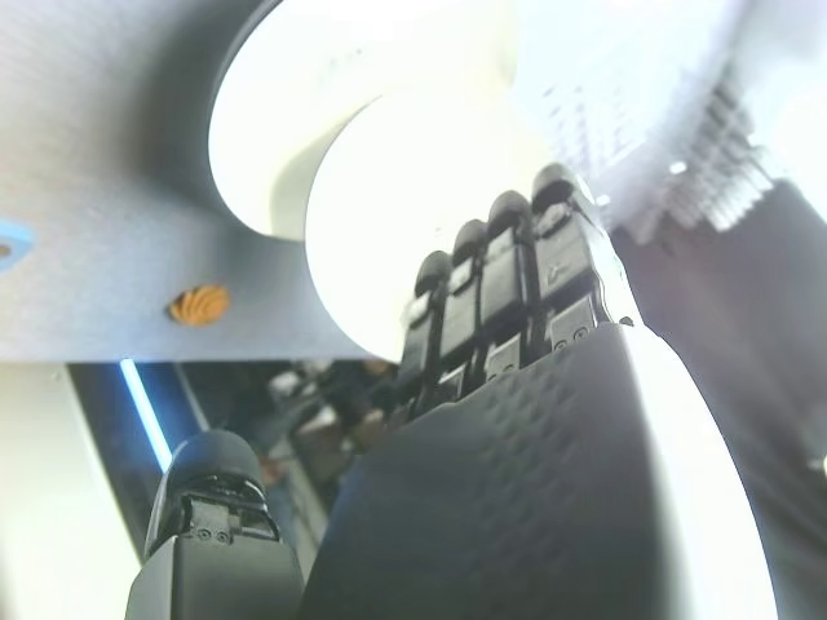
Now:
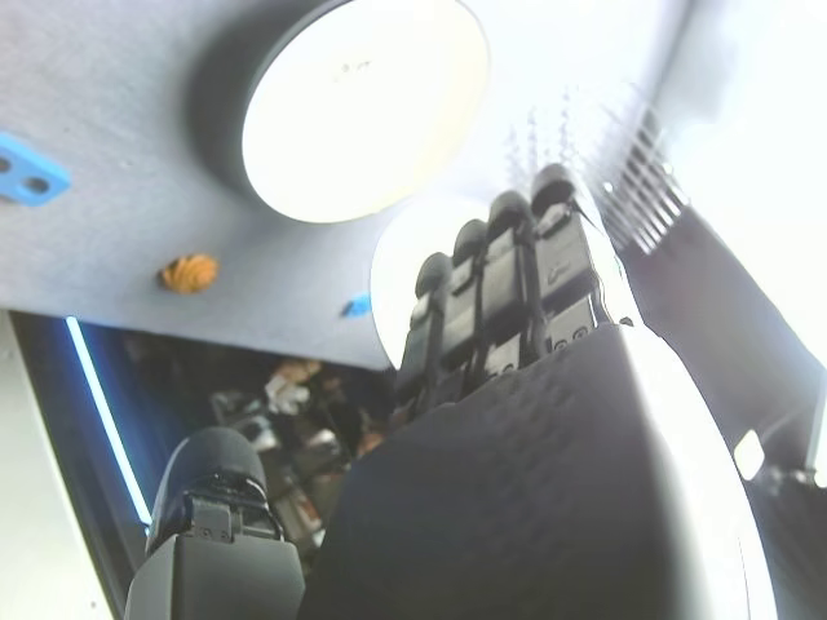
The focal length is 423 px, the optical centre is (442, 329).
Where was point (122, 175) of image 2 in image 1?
[93, 221]
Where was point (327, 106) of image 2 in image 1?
[318, 112]
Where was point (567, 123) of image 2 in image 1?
[624, 85]
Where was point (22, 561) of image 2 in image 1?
[82, 579]
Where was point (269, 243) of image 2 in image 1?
[282, 263]
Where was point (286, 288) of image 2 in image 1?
[311, 302]
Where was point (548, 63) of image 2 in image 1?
[596, 18]
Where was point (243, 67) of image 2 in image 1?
[203, 83]
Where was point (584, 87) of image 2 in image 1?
[644, 40]
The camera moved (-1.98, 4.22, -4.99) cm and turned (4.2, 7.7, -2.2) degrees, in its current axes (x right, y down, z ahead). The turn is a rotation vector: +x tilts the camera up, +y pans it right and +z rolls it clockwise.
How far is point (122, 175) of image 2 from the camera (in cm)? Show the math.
Same point in image 1: (93, 221)
Lens distortion: small
With the camera's turn undone = (93, 221) rotated by (-4.2, -7.7, 2.2) degrees = (-2, 226)
Shift in x = -2 - 122 = -124 px
Pixels from centre = -2 - 442 = -444 px
Depth = (focal length · move right - pixels from centre · move ahead) / shift = (423 · (-1.98) - (-444) · (-4.99)) / (-124) = (-837.54 - 2215.56) / (-124) = -3053.1 / (-124) = 24.6 cm
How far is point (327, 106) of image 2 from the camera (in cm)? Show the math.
Same point in image 1: (318, 112)
Lens distortion: small
With the camera's turn undone = (318, 112) rotated by (-4.2, -7.7, 2.2) degrees = (267, 135)
Shift in x = 267 - 327 = -60 px
Pixels from centre = 267 - 442 = -175 px
Depth = (focal length · move right - pixels from centre · move ahead) / shift = (423 · (-1.98) - (-175) · (-4.99)) / (-60) = (-837.54 - 873.25) / (-60) = -1710.79 / (-60) = 28.5 cm
